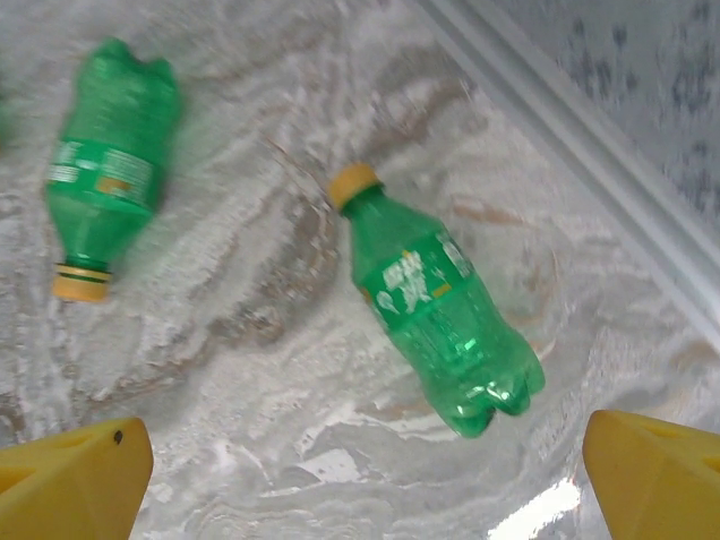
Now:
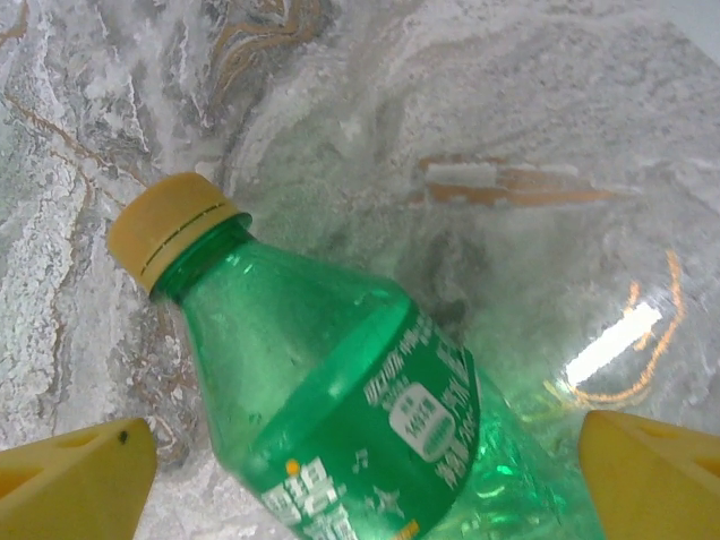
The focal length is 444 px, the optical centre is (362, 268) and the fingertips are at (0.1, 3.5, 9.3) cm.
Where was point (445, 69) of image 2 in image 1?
[468, 164]
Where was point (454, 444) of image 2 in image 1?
[465, 268]
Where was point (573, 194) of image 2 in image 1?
[513, 221]
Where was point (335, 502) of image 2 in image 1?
[419, 270]
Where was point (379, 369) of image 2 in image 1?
[439, 232]
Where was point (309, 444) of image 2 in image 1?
[413, 245]
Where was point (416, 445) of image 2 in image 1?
[451, 259]
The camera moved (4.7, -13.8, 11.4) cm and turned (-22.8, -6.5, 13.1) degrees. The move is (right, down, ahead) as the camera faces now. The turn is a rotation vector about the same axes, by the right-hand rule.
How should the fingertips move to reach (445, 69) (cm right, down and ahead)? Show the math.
Same point in image 1: (468, 164)
Lens distortion: small
With the camera's turn undone = (468, 164) rotated by (22.8, 6.5, -13.1) degrees = (496, -98)
Parallax in y = -98 − 69 = -167 px
Pixels from centre = -98 − 268 = -366 px
Depth = (focal length × move down − pixels from centre × move ahead) ÷ parallax = (444 × (-13.8) − (-366) × 11.4) ÷ (-167) = (-6127.2 − (-4172.4)) ÷ (-167) = -1954.8 ÷ (-167) = 11.7 cm
Right of the camera = (x − centre x) × depth ÷ focal length = (445 − 362) × 11.7 ÷ 444 = 2.2 cm
Down from the camera = (y − centre y) × depth ÷ focal length = (69 − 268) × 11.7 ÷ 444 = -5.2 cm
Offset = (right, down, depth) − fingertips = (2.2, -5.2, 11.7) − (0.1, 3.5, 9.3) = (2.1, -8.7, 2.4) cm
Between the fingers? no
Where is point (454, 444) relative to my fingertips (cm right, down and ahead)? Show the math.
Same point in image 1: (465, 268)
Lens distortion: small
With the camera's turn undone = (465, 268) rotated by (22.8, 6.5, -13.1) degrees = (508, 45)
Parallax in y = 45 − 444 = -399 px
Pixels from centre = 45 − 268 = -223 px
Depth = (focal length × move down − pixels from centre × move ahead) ÷ parallax = (444 × (-13.8) − (-223) × 11.4) ÷ (-399) = (-6127.2 − (-2542.2)) ÷ (-399) = -3585 ÷ (-399) = 9.0 cm
Right of the camera = (x − centre x) × depth ÷ focal length = (454 − 362) × 9.0 ÷ 444 = 1.9 cm
Down from the camera = (y − centre y) × depth ÷ focal length = (444 − 268) × 9.0 ÷ 444 = 3.6 cm
Offset = (right, down, depth) − fingertips = (1.9, 3.6, 9.0) − (0.1, 3.5, 9.3) = (1.8, 0.1, -0.3) cm
Between the fingers? yes
